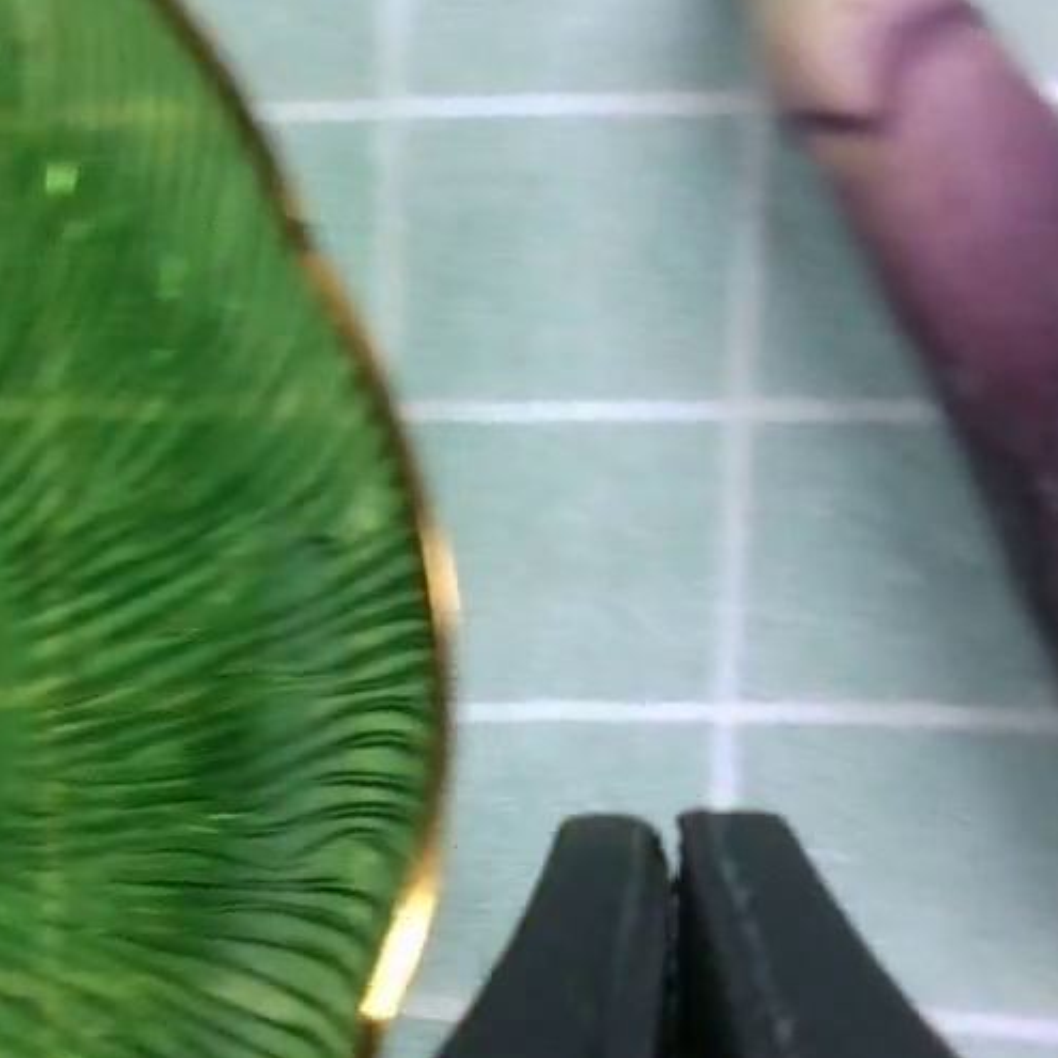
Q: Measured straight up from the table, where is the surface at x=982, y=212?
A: ~1.8 centimeters
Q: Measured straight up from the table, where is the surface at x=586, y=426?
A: ~0.0 centimeters
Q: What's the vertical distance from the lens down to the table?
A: ~24.0 centimeters
